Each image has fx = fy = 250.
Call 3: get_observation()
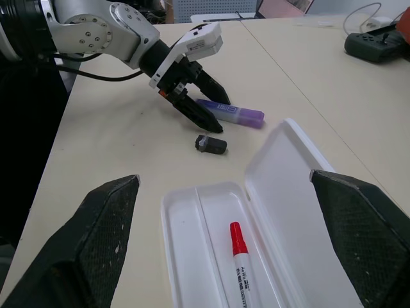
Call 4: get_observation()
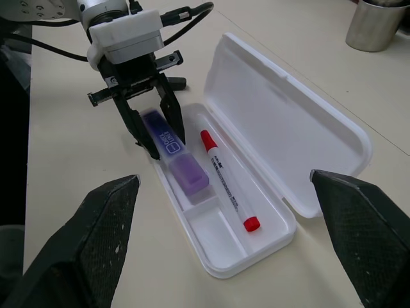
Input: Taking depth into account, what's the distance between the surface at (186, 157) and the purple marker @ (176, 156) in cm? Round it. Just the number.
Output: 1
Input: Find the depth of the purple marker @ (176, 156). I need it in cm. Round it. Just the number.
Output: 25
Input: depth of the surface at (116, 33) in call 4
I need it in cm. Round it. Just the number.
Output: 17
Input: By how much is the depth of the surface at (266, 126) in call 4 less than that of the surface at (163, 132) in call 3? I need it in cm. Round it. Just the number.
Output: 11
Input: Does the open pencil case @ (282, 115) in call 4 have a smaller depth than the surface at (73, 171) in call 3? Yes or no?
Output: yes
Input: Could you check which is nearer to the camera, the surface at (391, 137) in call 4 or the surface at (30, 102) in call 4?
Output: surface at (391, 137) in call 4
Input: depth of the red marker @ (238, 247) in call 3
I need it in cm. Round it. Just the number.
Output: 23
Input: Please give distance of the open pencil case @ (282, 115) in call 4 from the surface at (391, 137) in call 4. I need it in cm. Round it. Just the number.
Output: 17
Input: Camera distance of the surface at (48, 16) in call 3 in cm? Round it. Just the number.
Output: 25
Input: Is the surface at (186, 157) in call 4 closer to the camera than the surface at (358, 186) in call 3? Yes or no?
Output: no
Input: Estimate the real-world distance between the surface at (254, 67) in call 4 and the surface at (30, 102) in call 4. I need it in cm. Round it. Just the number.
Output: 34
